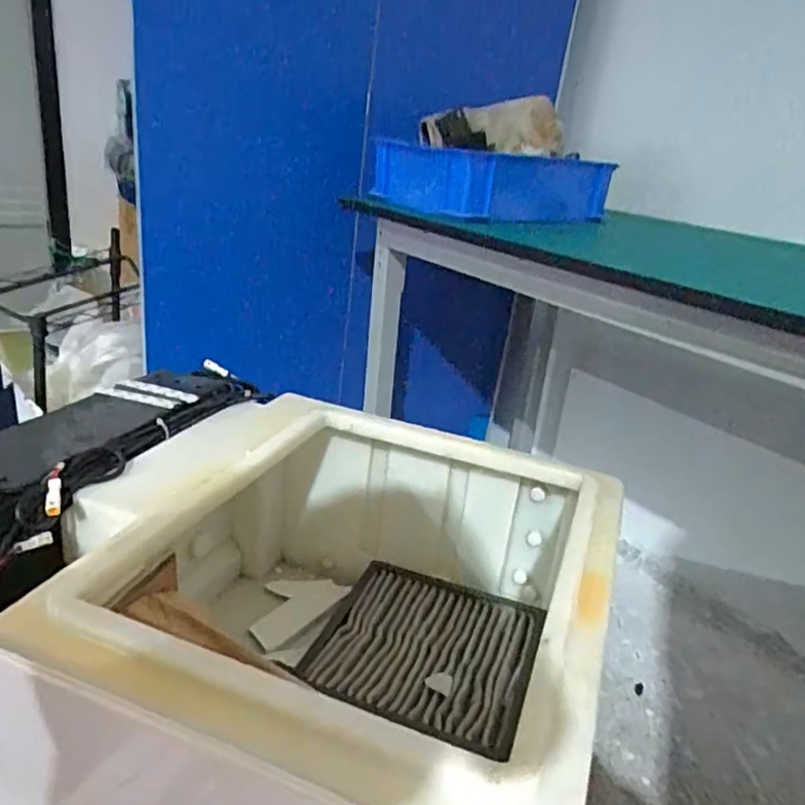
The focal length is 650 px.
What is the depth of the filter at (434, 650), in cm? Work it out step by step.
Edges: (292, 668), (513, 742)
True size ≈ 21.3 cm
Size in pixels = √((513 - 292)² + (742 - 668)²) = 233 px
Distance = focal length · true size / size in pixels = 650 · 21.3 / 233 = 59.4 cm
